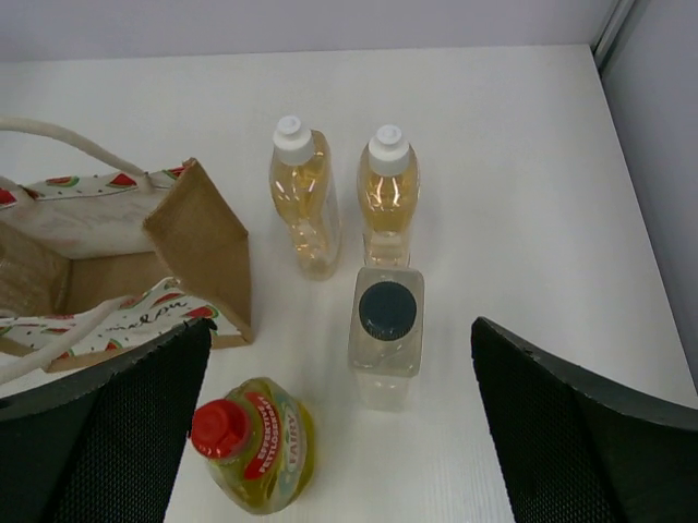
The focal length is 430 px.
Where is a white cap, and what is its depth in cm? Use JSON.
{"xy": [388, 147], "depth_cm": 30.8}
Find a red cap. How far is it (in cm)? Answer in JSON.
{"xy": [221, 425], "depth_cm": 21.0}
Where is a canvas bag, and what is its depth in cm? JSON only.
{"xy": [117, 256], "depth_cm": 49.2}
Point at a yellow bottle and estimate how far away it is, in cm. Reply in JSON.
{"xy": [301, 182], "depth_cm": 34.1}
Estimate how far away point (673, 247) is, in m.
0.465
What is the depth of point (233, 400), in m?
0.240
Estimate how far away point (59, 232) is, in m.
0.428
